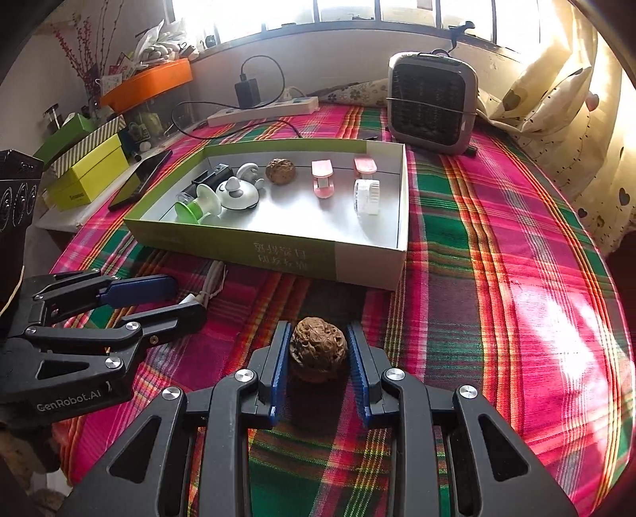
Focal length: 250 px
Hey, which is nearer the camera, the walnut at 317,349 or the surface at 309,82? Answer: the walnut at 317,349
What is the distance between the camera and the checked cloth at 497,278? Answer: 140 millimetres
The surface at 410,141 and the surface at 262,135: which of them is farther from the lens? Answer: the surface at 262,135
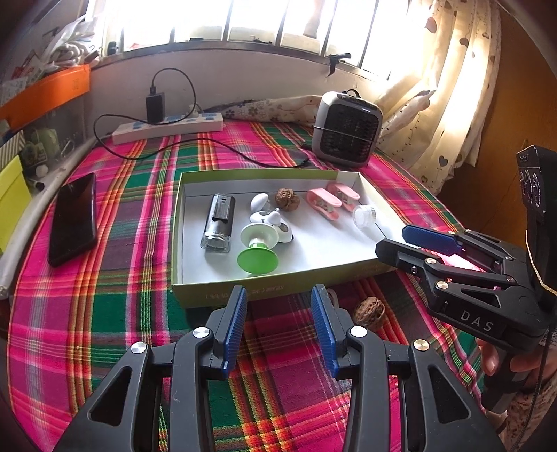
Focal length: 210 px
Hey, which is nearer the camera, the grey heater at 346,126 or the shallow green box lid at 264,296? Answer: the shallow green box lid
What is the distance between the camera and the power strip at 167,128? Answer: 364 millimetres
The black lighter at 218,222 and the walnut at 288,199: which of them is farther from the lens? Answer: the walnut
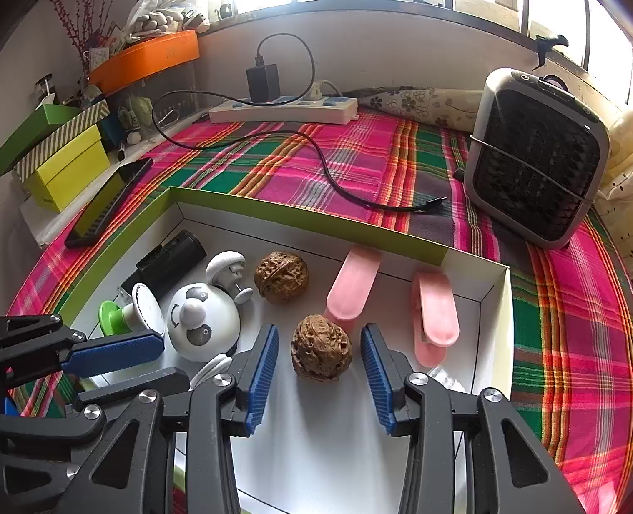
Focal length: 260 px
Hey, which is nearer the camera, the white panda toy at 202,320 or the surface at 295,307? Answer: the white panda toy at 202,320
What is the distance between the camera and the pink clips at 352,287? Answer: 121 millimetres
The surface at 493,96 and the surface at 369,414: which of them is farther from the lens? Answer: the surface at 493,96
